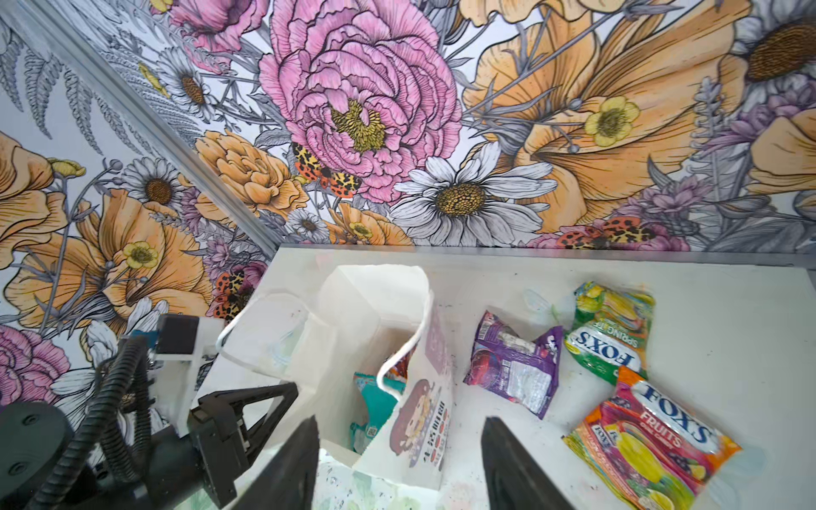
(1) Relative to the green packet near (604, 342), is the camera's pointing error a rightward one?
Solution: No.
(2) Could the gripper sweep through the whole right half of the photo and hit the green packet near (604, 342)?
Solution: Yes.
